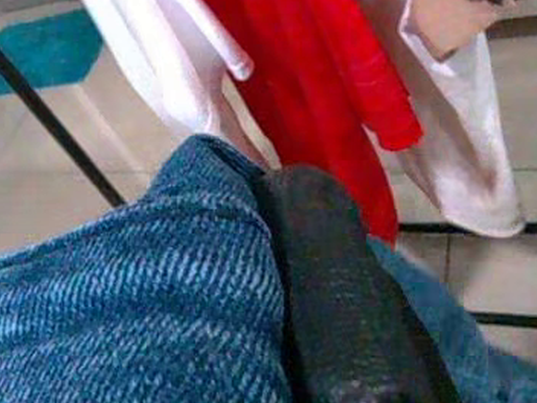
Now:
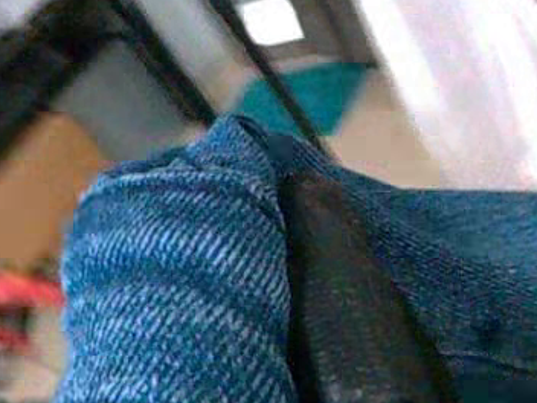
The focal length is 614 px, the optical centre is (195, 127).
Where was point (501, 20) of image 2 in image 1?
out of view
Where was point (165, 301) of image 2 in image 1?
on the gripper
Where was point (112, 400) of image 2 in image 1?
on the gripper
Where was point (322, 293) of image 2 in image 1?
on the gripper
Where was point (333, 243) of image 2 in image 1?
on the gripper
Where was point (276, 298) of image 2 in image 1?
on the gripper
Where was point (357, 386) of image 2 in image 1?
on the gripper
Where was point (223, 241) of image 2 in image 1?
on the gripper
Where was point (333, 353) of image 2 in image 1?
on the gripper
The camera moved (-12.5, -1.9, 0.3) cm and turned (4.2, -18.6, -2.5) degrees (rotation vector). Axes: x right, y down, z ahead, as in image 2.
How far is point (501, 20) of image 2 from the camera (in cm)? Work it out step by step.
Same point in image 1: out of view, so can't triangulate
Estimated depth: about 44.1 cm
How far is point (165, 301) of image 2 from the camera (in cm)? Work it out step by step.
Same point in image 1: it moves with the camera, so can't triangulate
Estimated depth: about 6.1 cm
